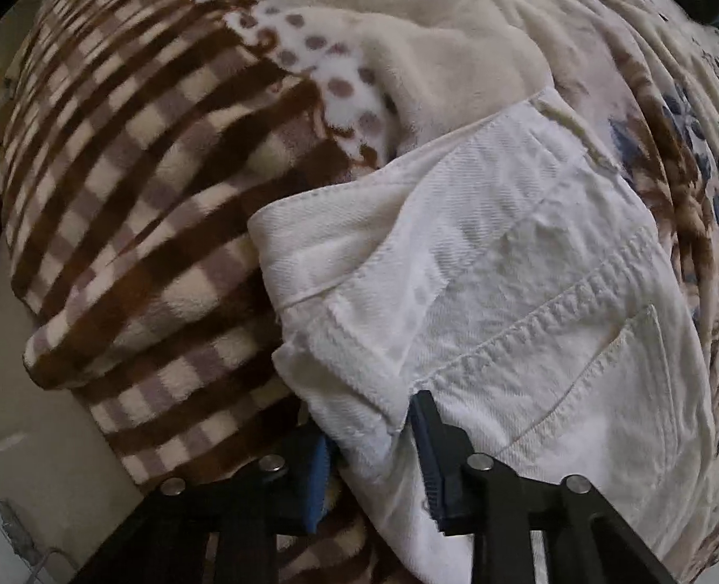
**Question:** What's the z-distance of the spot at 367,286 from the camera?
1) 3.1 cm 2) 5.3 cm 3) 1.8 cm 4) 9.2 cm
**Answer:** 4) 9.2 cm

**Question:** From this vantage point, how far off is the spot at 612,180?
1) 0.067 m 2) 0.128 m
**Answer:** 2) 0.128 m

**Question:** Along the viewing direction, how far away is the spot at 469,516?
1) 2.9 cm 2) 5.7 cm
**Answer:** 2) 5.7 cm

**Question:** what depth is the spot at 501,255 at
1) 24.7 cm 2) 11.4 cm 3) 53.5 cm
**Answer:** 2) 11.4 cm

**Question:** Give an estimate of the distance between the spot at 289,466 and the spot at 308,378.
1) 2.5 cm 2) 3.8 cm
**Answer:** 1) 2.5 cm

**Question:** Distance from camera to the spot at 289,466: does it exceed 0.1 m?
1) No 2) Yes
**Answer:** 1) No

